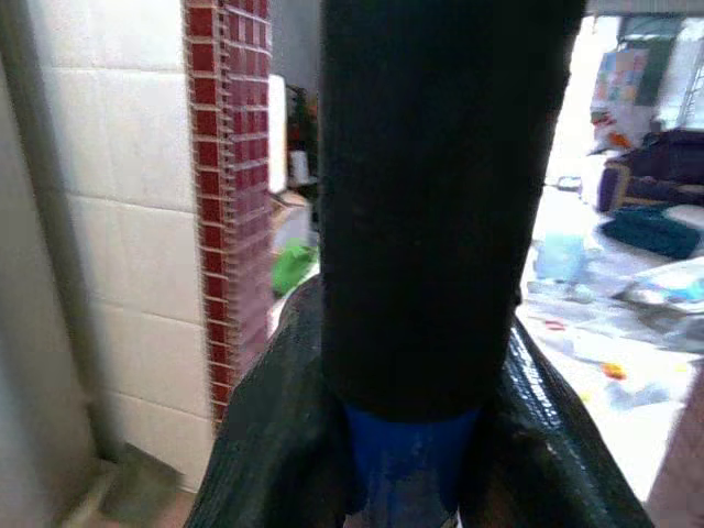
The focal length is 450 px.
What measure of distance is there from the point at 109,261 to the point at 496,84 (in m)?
1.006

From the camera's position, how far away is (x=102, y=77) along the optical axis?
77.5 centimetres

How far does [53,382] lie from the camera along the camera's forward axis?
2.860 ft

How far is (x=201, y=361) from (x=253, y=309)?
0.490 ft

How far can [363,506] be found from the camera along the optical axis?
0.066 m

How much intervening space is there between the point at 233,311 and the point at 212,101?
0.380m

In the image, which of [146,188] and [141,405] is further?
[141,405]

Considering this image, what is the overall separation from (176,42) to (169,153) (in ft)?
0.590

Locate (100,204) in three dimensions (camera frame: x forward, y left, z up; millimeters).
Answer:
(874, 492, 106)

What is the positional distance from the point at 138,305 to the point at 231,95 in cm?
48.4

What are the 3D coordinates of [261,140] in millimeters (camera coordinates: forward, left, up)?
(851, 173, 224)

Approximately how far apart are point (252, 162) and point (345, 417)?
815 mm

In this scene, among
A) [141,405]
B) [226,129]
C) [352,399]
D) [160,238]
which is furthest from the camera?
[141,405]

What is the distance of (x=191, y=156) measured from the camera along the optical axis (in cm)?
76.7

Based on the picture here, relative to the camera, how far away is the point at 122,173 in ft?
2.726

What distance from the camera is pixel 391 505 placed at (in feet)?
0.213

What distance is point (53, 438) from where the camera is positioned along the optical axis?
2.897 ft

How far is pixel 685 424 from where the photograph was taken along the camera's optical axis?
2.829 feet

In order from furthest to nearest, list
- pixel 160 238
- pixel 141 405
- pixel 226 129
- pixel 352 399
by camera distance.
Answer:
pixel 141 405 → pixel 160 238 → pixel 226 129 → pixel 352 399

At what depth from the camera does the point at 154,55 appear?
28.70 inches

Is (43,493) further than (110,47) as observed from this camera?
Yes

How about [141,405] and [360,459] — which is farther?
[141,405]

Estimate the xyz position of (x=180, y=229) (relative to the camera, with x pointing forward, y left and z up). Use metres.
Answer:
(0.830, 0.318, 0.054)
